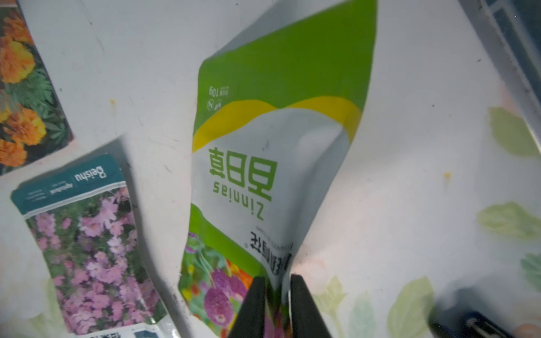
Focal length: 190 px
Along the gripper's pointing direction, would the zinnia seed bag near (x=243, y=184) lie beyond a 1.7 cm advance? Return JSON. Answer: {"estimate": true}
how far is the zinnia seed bag near (x=243, y=184) off the gripper centerline, left or right (cm)? Return JSON. Use signs: + is left. Answer: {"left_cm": 1.8}
